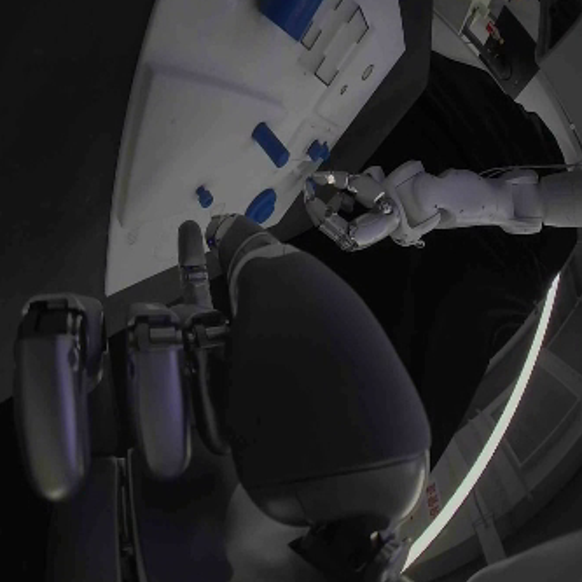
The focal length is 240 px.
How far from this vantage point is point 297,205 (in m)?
0.54

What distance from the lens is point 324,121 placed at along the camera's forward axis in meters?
0.29

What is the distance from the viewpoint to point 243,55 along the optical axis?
0.13 meters

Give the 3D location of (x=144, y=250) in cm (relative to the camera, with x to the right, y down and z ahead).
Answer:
(-15.2, -3.3, 21.1)

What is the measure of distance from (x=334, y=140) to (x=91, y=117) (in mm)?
377

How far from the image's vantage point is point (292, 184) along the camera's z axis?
15.40 inches

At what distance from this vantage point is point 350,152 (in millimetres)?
535

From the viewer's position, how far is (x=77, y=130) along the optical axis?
84 mm

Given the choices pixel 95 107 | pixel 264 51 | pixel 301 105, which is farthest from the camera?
pixel 301 105

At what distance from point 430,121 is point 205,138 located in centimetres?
130.6

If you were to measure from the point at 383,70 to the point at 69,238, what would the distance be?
1.456 feet

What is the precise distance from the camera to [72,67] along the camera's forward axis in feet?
0.19

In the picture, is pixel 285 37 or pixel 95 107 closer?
pixel 95 107

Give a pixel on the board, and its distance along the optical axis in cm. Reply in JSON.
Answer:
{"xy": [219, 72], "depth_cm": 13.0}

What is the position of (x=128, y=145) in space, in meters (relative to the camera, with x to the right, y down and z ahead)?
(-0.099, -0.074, 0.112)

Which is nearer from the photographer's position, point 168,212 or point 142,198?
point 142,198

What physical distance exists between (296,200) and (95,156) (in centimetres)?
42.4

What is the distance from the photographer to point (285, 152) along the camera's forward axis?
19.2 centimetres
